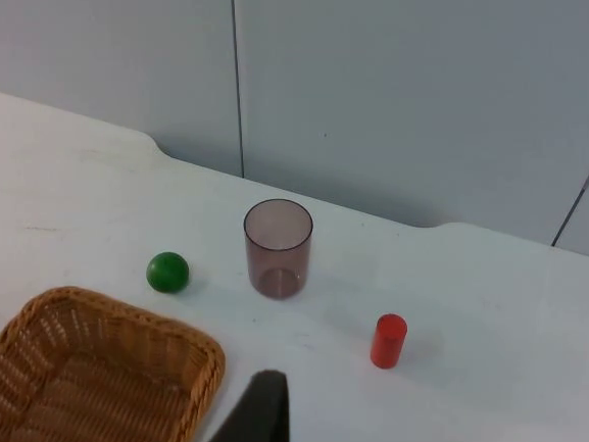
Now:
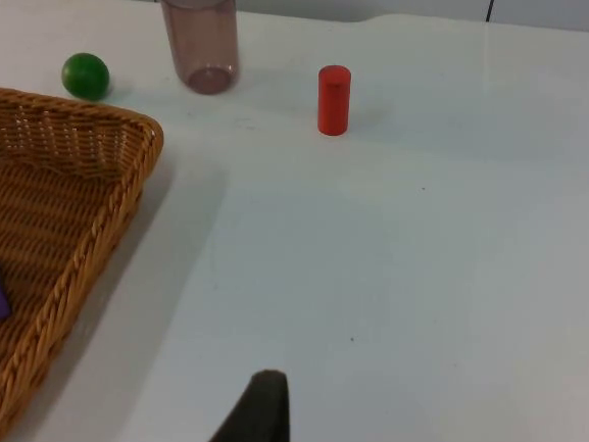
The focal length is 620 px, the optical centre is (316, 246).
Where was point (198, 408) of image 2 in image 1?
out of view
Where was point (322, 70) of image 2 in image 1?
[381, 319]
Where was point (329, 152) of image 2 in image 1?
[376, 388]
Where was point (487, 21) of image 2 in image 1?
[553, 246]
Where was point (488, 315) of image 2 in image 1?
out of view
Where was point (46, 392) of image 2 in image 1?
out of view
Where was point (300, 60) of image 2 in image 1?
[365, 267]
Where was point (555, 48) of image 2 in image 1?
out of view
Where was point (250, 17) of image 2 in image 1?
[326, 207]
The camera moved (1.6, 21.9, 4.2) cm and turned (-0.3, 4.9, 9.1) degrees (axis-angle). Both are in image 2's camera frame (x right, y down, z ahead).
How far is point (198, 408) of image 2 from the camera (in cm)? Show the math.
In image 1: out of view, so can't triangulate
Depth ≈ 40.9 cm
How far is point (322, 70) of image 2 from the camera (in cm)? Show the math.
In image 1: (381, 319)
Lens distortion: small
Without the rotation = (381, 319) rotated by (0.3, -4.9, -9.1) degrees = (338, 308)
Parallax in y = 308 - 70 = 238 px
Pixels from centre = 308 - 246 = 62 px
Depth = (focal length · move down - pixels from centre · move ahead) / parallax = (620 · 21.9 - 62 · 4.2) / 238 = (13578 - 260.4) / 238 = 13317.6 / 238 = 56.0 cm
